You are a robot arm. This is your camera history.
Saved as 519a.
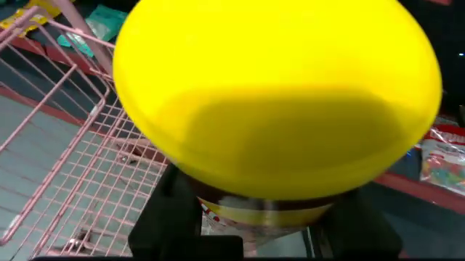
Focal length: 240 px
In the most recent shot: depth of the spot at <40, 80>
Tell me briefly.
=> Somewhere near 110.7 centimetres.
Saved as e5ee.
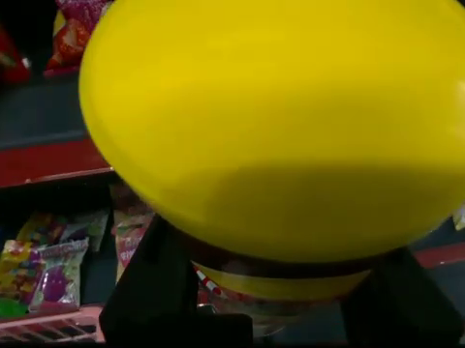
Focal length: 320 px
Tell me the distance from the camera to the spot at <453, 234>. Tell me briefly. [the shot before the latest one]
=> 91.5 centimetres from the camera.
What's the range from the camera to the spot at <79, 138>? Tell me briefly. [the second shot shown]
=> 34.1 centimetres or so.
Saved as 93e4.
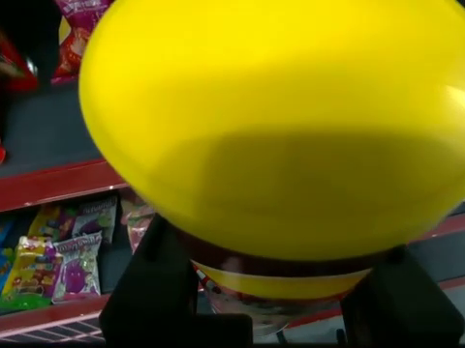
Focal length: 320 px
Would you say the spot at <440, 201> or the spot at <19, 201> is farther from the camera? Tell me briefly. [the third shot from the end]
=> The more distant is the spot at <19, 201>.
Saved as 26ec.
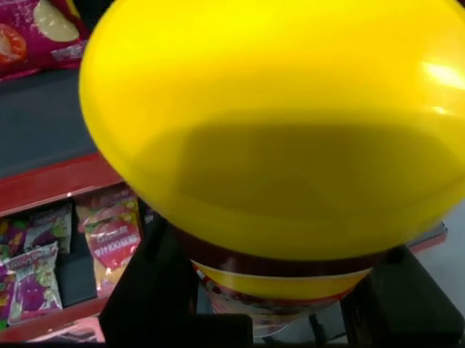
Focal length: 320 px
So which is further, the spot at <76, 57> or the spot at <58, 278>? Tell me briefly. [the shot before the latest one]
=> The spot at <58, 278> is the farther one.
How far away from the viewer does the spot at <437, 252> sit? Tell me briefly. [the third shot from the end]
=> Looks like 65.4 centimetres.
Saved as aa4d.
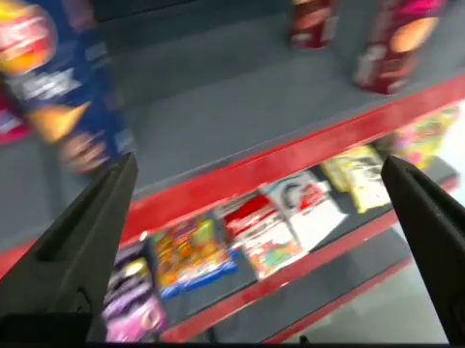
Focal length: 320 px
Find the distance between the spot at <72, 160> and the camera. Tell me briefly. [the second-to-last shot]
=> I'd say 33.1 centimetres.
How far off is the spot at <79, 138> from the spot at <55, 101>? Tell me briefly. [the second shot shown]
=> 11.0 centimetres
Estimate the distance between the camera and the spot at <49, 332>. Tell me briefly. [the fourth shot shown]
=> Approximately 63.5 centimetres.
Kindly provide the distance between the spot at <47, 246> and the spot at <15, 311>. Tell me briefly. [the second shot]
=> That's roughly 14.2 centimetres.
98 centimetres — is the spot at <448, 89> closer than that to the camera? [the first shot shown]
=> Yep.
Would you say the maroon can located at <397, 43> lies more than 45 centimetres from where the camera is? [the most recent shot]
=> Nope.
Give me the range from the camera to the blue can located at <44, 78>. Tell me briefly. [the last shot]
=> 22.9 centimetres, roughly.
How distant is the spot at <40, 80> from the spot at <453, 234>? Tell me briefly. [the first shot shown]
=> Roughly 191.9 centimetres in a straight line.
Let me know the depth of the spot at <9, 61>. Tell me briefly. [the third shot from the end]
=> 45.3 centimetres.
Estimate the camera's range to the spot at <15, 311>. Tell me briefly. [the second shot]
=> 66.1 centimetres, roughly.
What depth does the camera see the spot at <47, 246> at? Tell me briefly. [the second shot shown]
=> Maybe 72.1 centimetres.
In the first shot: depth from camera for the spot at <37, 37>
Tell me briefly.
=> That's 72.0 centimetres.
